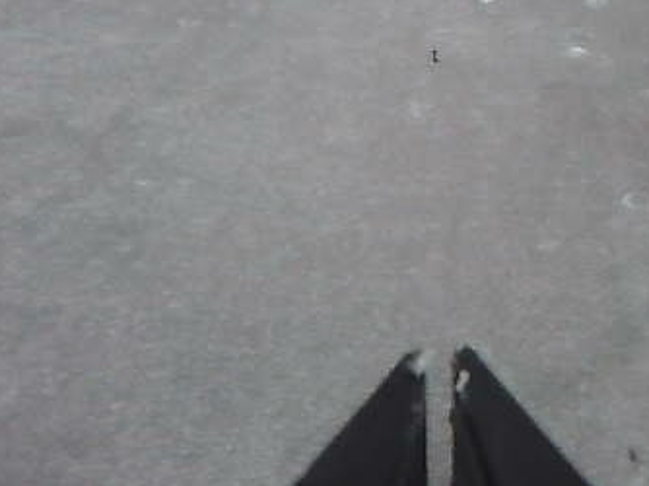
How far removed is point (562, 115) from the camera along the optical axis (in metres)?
0.404

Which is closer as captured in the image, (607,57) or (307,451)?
(307,451)

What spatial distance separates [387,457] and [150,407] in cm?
19.9

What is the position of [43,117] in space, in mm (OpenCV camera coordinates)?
(-128, -59, 425)

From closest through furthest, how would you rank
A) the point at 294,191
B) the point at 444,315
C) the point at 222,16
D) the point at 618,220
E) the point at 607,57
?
the point at 444,315, the point at 618,220, the point at 294,191, the point at 607,57, the point at 222,16

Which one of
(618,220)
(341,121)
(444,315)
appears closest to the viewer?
(444,315)

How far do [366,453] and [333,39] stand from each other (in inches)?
15.95

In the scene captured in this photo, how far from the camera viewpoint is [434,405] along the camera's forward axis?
0.896 feet

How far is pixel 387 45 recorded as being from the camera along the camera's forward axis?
47.0 centimetres

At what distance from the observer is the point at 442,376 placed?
0.282 metres

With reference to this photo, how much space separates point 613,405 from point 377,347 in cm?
7.7

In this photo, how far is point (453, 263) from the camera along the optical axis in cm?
32.4

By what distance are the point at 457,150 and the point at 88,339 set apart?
0.171 meters

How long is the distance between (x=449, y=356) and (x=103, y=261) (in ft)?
0.440

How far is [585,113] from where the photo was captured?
0.405 meters

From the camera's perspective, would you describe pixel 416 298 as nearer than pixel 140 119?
Yes

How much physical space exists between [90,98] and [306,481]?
375 millimetres

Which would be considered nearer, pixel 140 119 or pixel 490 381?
pixel 490 381

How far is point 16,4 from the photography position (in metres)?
0.531

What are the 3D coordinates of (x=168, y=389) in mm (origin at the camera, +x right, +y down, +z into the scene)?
(-48, 45, 287)

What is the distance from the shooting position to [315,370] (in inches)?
11.35

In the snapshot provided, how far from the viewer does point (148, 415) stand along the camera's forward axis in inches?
11.03

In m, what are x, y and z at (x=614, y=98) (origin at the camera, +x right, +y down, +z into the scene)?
(0.141, -0.070, 0.413)
